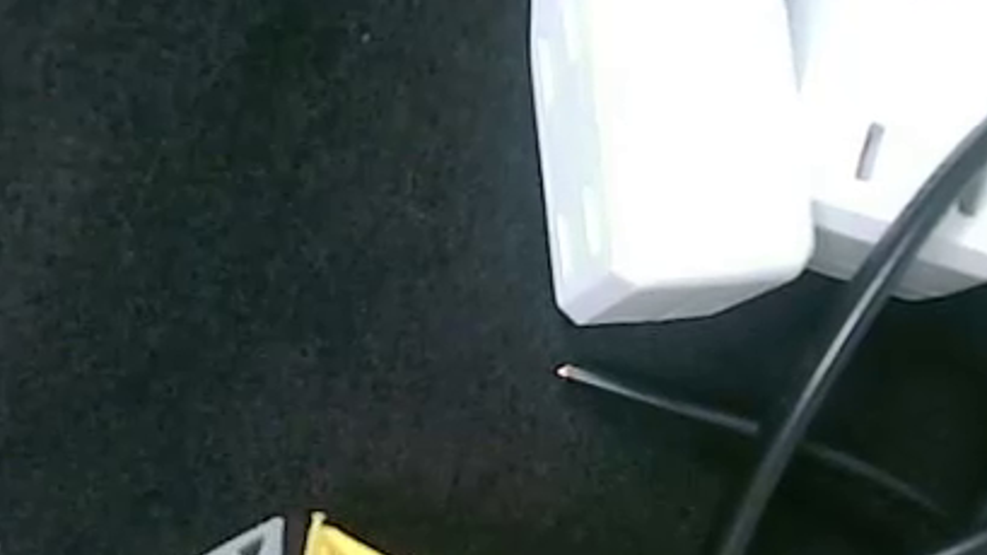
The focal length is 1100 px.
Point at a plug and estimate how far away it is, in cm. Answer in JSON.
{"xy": [662, 76], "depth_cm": 10.6}
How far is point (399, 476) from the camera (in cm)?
12.9
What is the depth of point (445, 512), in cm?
12.9
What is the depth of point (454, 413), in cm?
13.0
